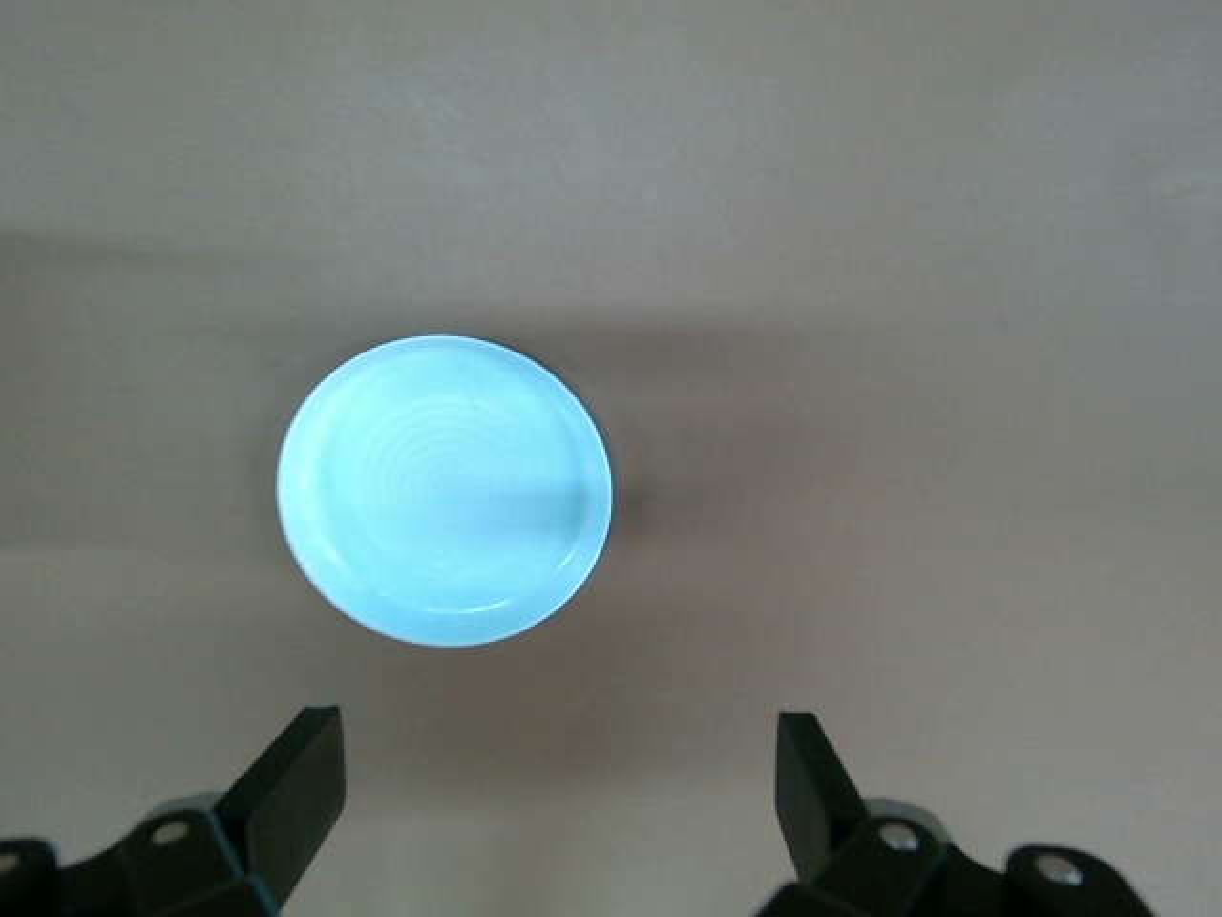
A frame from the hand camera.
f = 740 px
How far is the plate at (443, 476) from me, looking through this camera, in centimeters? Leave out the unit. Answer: 42.8
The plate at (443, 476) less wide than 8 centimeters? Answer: no
